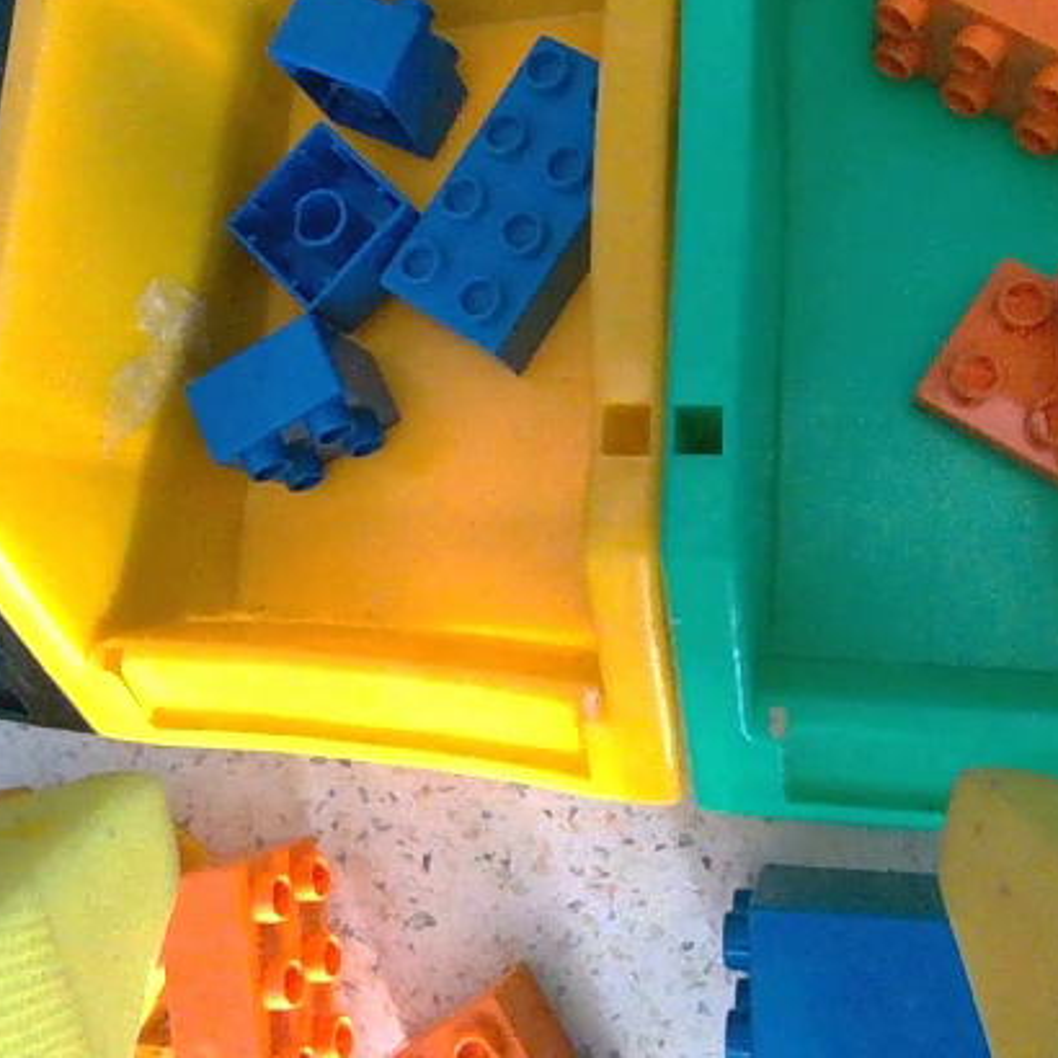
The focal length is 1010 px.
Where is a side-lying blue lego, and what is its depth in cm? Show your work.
Pixel: (298, 401)
Endpoints: (212, 455), (374, 363)
Size in the image = √((374 − 212)² + (455 − 363)²) = 186 px
True size ≈ 4.0 cm
Distance from the camera = focal length × true size ÷ size in the image = 1010 × 4.0 ÷ 186 = 21.7 cm
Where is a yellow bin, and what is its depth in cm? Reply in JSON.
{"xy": [447, 607], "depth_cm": 21.8}
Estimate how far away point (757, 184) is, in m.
0.148
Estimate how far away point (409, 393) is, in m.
0.229
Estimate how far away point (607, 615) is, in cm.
14.3
